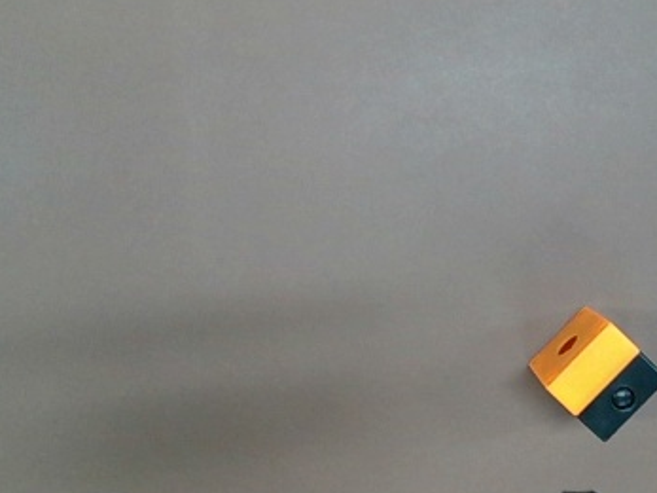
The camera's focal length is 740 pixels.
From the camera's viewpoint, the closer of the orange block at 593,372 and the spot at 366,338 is the orange block at 593,372.
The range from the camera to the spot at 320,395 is 64.0cm.
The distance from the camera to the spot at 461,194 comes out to 61.1cm.
